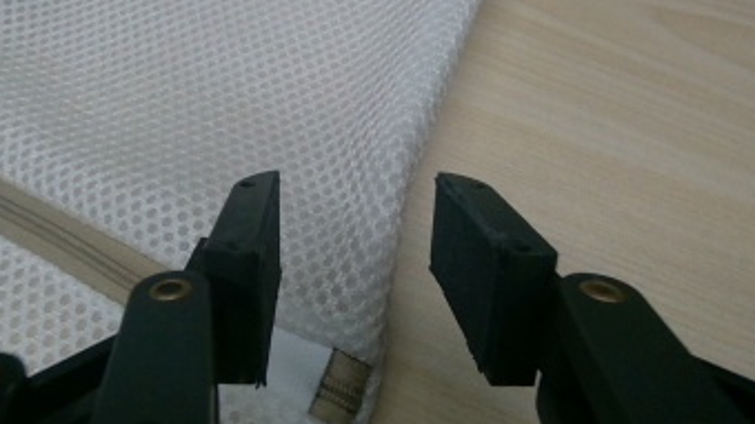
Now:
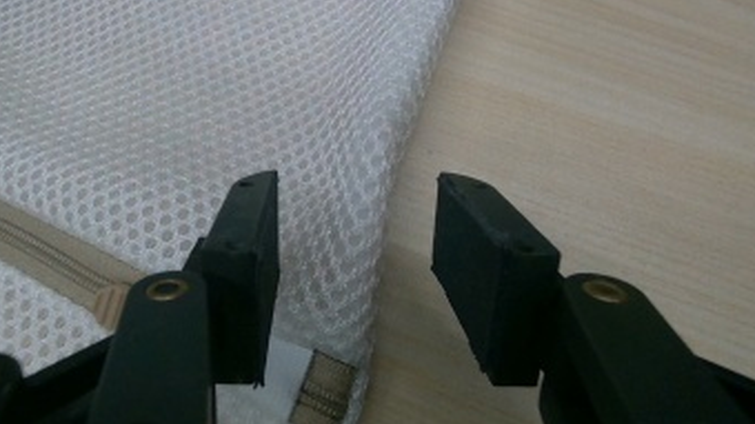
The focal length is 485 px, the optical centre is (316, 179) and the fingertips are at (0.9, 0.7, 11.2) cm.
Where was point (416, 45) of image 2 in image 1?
[430, 76]
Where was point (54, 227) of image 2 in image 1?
[78, 221]
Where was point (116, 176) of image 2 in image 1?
[138, 176]
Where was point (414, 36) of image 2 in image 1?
[428, 68]
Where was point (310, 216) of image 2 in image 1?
[332, 226]
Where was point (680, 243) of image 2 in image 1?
[660, 264]
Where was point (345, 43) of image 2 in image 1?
[363, 70]
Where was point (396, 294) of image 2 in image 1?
[405, 301]
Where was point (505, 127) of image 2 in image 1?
[506, 154]
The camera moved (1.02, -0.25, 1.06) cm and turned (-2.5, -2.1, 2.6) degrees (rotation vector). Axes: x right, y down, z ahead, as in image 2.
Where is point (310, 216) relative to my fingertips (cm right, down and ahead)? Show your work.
Match in image 1: (332, 226)
Lens distortion: small
Without the rotation = (332, 226) rotated by (2.5, 2.1, -2.6) degrees = (351, 204)
Shift in x = 351 - 310 = 41 px
Pixels from centre = 351 - 316 = 35 px
Depth = (focal length · move right - pixels from centre · move ahead) / shift = (485 · 1.02 - 35 · 1.06) / 41 = (494.7 - 37.1) / 41 = 457.6 / 41 = 11.2 cm
Right of the camera = (x - centre x) · depth / focal length = (310 - 316) · 11.2 / 485 = -0.1 cm
Down from the camera = (y - centre y) · depth / focal length = (216 - 179) · 11.2 / 485 = 0.9 cm
From the fingertips = (right, down, depth) - fingertips = (-0.1, 0.9, 11.2) - (0.9, 0.7, 11.2) = (-1.0, 0.2, 0.0) cm
Between the fingers? yes
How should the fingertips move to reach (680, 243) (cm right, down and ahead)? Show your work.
Match in image 1: (660, 264)
Lens distortion: small
Without the rotation = (660, 264) rotated by (2.5, 2.1, -2.6) degrees = (688, 228)
Shift in y = 228 - 243 = -15 px
Pixels from centre = 228 - 179 = 49 px
Depth = (focal length · move down - pixels from centre · move ahead) / shift = (485 · (-0.25) - 49 · 1.06) / (-15) = (-121.25 - 51.94) / (-15) = -173.19 / (-15) = 11.5 cm
Right of the camera = (x - centre x) · depth / focal length = (680 - 316) · 11.5 / 485 = 8.6 cm
Down from the camera = (y - centre y) · depth / focal length = (243 - 179) · 11.5 / 485 = 1.5 cm
From the fingertips = (right, down, depth) - fingertips = (8.6, 1.5, 11.5) - (0.9, 0.7, 11.2) = (7.7, 0.8, 0.3) cm
Between the fingers? no
